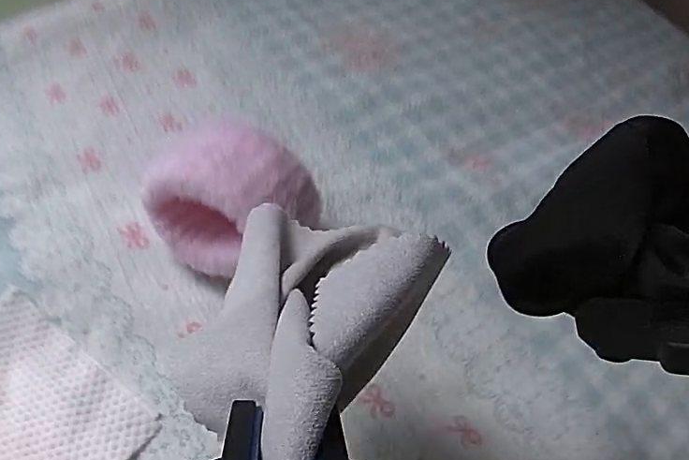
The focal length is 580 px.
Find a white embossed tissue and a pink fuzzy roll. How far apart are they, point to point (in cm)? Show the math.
White embossed tissue: at (13, 405), depth ≈ 22.4 cm
Pink fuzzy roll: at (228, 197), depth ≈ 22.0 cm
Offset across the image ≈ 12.8 cm
Depth offset = 22.4 - 22.0 = 0.4 cm
Total distance = √(offset across the image² + depth offset²) = √(12.8² + 0.4²) = 12.8 cm
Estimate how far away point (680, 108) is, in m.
0.337
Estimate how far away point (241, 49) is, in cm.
33.6
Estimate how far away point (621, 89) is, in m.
0.341
